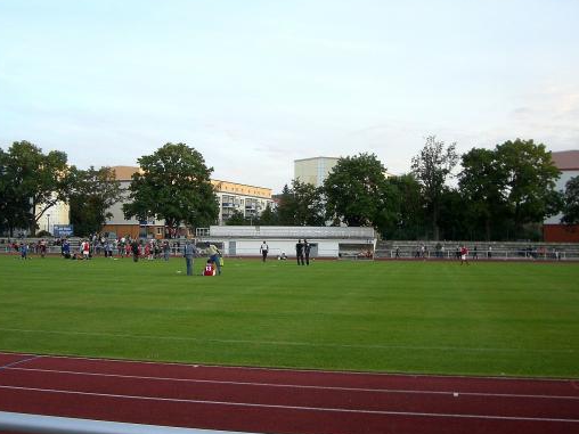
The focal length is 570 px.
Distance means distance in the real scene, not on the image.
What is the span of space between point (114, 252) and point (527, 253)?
41.7m

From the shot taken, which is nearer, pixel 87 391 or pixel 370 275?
pixel 87 391

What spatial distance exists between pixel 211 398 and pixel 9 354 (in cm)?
555

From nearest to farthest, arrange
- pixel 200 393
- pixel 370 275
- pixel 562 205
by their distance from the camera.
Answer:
pixel 200 393 < pixel 370 275 < pixel 562 205

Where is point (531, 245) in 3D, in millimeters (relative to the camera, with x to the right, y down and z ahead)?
(25986, 3064, 60933)

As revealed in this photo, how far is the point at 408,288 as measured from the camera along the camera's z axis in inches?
971

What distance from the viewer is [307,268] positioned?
130ft

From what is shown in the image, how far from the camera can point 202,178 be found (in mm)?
74408

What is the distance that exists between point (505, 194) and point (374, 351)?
63569 mm

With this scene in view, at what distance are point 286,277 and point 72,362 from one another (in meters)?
19.8

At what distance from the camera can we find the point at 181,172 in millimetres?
73424

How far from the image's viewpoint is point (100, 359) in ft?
37.5

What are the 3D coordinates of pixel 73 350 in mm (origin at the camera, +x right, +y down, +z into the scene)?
(-4658, 2877, 12266)

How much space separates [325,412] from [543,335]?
7912 millimetres

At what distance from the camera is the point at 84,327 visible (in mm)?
14957

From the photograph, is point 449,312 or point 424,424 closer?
point 424,424

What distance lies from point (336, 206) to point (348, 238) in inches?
453

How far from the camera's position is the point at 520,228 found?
257 feet

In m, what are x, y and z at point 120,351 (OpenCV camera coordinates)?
(-3.62, 2.88, 12.18)

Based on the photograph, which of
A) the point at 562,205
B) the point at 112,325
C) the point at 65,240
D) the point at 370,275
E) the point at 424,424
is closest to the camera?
the point at 424,424

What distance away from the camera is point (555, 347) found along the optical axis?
12.2 meters

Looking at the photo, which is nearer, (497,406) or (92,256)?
(497,406)

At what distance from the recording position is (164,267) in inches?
1557
